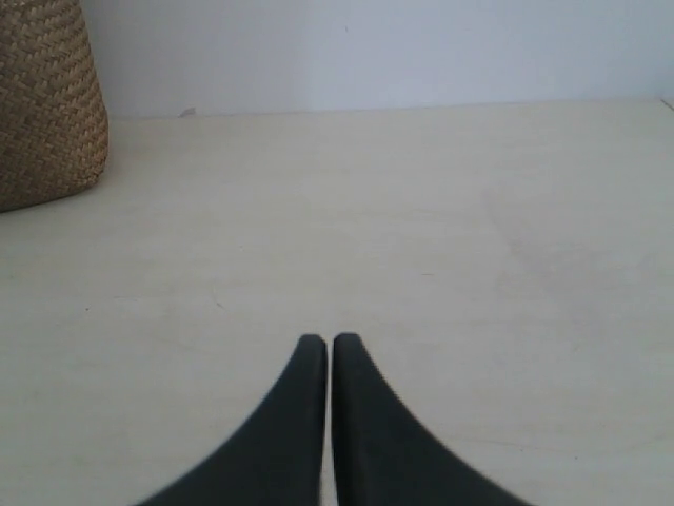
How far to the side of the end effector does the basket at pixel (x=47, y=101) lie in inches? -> Should be 9.8 inches to the left.
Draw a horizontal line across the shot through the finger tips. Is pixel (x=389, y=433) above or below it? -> In the shot, pixel (x=389, y=433) is below the finger tips.
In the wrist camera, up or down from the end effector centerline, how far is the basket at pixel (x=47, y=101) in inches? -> Looks like 0.7 inches up.
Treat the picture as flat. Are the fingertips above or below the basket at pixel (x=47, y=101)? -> In the picture, the fingertips are below the basket at pixel (x=47, y=101).
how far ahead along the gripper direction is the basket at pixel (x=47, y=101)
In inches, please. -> About 14.7 inches.
